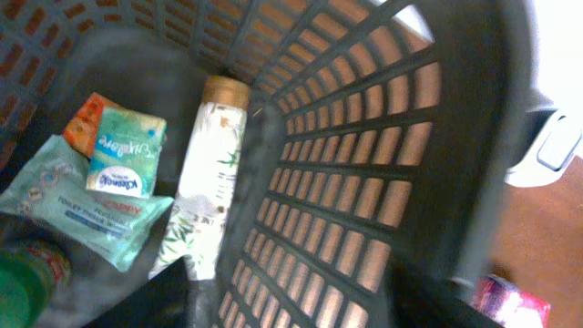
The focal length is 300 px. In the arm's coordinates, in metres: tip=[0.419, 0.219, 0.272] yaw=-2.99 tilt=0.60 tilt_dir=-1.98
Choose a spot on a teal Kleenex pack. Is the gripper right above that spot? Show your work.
Teal Kleenex pack: at (130, 132)
Going straight down, the gripper lands at: (218, 205)
Offset right in the image ≈ -0.077 m
Offset up in the image ≈ 0.065 m
Image right, in the arm's axes = (cos(yaw), sin(yaw)) = (cos(-2.99), sin(-2.99)) = (-0.989, -0.151)
Image up, in the arm's axes = (-sin(yaw), cos(yaw)) = (0.151, -0.989)
Move = offset right · image right + offset up · image up = -0.077 · (-0.989, -0.151) + 0.065 · (0.151, -0.989) = (0.086, -0.053) m
Goal = tip + move = (0.419, 0.219) + (0.086, -0.053) = (0.505, 0.166) m
Length of the move = √(0.086² + (-0.053)²) = 0.101 m
Lined up (within 0.02 m)? 0.101 ≥ 0.02, so no
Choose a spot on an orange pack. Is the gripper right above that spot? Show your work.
Orange pack: at (79, 133)
Going straight down, the gripper lands at: (218, 205)
Offset right in the image ≈ -0.123 m
Offset up in the image ≈ 0.065 m
Image right, in the arm's axes = (cos(yaw), sin(yaw)) = (cos(-2.99), sin(-2.99)) = (-0.989, -0.151)
Image up, in the arm's axes = (-sin(yaw), cos(yaw)) = (0.151, -0.989)
Move = offset right · image right + offset up · image up = -0.123 · (-0.989, -0.151) + 0.065 · (0.151, -0.989) = (0.131, -0.046) m
Goal = tip + move = (0.419, 0.219) + (0.131, -0.046) = (0.550, 0.173) m
Length of the move = √(0.131² + (-0.046)²) = 0.139 m
Lined up (within 0.02 m)? 0.139 ≥ 0.02, so no
